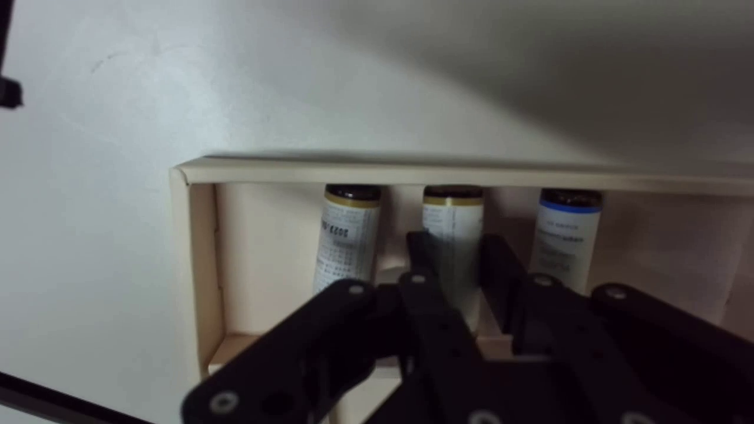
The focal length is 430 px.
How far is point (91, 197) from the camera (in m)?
0.19
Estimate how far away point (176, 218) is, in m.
0.17
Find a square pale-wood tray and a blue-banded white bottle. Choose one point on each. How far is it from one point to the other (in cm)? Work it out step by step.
Square pale-wood tray: pixel (377, 172), depth ~ 16.5 cm
Blue-banded white bottle: pixel (564, 235), depth ~ 17.3 cm
Offset in the image plane ~ 7.8 cm
Depth offset = 17.3 - 16.5 = 0.8 cm
Total distance = sqrt(offset in the image plane**2 + depth offset**2) = sqrt(7.8**2 + 0.8**2) = 7.8 cm
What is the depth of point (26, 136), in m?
0.19
